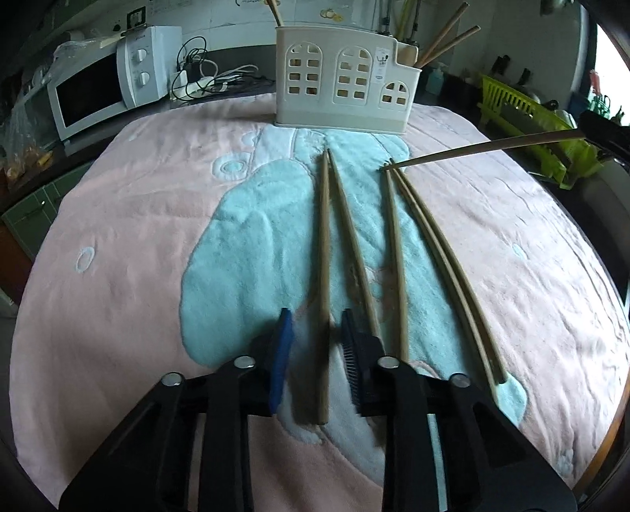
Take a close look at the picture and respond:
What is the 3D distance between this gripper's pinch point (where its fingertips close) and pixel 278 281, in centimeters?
3.2

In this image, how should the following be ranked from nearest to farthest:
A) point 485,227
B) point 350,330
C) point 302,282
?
1. point 350,330
2. point 302,282
3. point 485,227

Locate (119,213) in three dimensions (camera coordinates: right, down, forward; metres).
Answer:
(-0.185, -0.038, 0.168)

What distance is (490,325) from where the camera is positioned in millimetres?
132

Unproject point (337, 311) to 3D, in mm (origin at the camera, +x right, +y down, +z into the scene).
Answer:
(11, 32, 136)

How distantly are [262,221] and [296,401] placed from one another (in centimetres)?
12.3

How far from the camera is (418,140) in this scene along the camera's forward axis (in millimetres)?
306

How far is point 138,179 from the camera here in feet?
0.666

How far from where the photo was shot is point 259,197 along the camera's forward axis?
18.9 centimetres

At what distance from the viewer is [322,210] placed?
0.599 ft

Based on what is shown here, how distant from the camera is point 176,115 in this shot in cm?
33.6

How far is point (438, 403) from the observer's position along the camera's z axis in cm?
6.2

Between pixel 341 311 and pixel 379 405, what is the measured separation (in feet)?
0.240

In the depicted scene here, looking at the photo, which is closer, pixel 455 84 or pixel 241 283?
pixel 241 283

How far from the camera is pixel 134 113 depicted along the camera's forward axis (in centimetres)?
44.3

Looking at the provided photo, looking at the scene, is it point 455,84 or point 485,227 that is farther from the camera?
point 455,84

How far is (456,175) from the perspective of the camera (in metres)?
0.252

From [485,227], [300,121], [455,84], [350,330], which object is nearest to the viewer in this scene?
[350,330]

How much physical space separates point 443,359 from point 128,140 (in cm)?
49.1

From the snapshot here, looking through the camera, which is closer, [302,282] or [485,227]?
[302,282]

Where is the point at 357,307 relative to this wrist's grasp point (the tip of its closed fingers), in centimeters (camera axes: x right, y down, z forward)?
(2.3, -0.4, 0.8)

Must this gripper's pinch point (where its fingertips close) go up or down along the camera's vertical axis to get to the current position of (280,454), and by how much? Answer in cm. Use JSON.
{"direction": "down", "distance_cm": 5.8}

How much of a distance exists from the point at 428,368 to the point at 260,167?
0.217 meters

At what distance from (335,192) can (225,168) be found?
0.367ft

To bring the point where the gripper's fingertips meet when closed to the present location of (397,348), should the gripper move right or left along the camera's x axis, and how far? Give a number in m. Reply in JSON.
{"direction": "right", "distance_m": 0.044}

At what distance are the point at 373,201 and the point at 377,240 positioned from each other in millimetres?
46

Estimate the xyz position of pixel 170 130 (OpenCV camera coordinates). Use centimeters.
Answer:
(-22.7, -19.3, 29.0)
